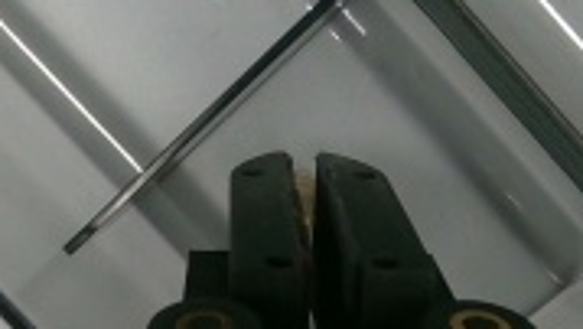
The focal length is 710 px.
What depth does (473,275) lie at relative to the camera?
0.12m

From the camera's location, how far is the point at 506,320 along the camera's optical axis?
0.231 ft

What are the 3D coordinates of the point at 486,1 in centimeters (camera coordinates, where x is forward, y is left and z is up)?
(11.0, -2.9, 2.5)

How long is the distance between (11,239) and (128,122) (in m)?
0.03

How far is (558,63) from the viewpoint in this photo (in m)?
0.11

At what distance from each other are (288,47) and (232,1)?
0.01m

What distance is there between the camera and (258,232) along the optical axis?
8.2cm

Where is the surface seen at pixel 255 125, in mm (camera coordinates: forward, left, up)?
(115, 6, 6)

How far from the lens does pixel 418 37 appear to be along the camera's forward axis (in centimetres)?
11.2

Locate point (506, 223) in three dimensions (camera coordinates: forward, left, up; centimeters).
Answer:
(11.6, -3.4, -1.0)

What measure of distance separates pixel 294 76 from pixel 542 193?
0.04 m

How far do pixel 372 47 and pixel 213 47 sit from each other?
2.5cm

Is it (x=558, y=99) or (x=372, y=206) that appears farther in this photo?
(x=558, y=99)

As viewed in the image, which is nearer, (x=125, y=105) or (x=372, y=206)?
(x=372, y=206)

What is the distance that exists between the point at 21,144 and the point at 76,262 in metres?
0.02

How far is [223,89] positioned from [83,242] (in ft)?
0.12

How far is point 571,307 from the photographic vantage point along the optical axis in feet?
0.39

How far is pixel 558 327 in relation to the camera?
0.12 metres

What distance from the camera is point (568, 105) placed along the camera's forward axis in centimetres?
11.3

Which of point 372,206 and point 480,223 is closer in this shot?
point 372,206

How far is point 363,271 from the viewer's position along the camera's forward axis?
2.87 inches
